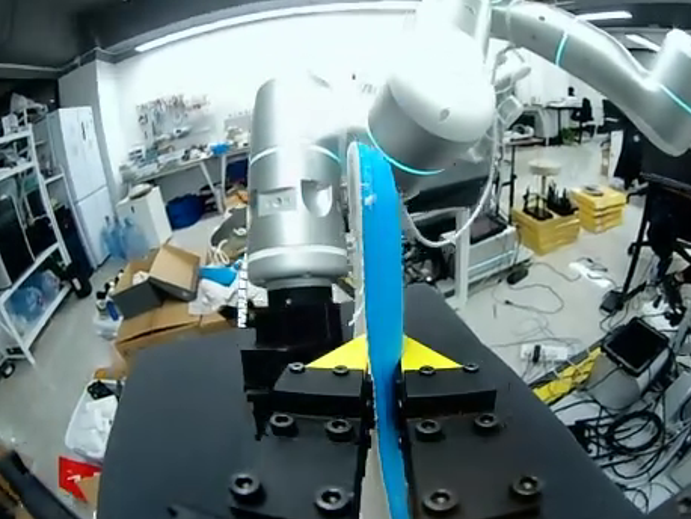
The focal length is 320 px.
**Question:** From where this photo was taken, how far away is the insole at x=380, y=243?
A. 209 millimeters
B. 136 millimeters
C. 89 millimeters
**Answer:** C

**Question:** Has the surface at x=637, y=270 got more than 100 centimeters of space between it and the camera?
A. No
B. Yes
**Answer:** B

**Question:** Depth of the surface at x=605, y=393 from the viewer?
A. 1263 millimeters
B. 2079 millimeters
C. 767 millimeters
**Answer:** C

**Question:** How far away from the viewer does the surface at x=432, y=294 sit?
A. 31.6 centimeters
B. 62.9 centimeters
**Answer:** B

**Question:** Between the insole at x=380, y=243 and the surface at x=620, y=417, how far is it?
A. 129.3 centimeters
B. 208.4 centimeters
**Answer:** A

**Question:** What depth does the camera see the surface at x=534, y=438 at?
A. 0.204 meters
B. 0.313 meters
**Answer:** B

